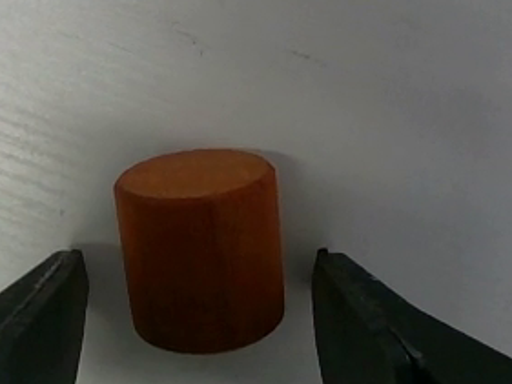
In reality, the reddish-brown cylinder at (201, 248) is 3 cm wide.
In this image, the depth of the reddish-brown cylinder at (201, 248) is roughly 12 cm.
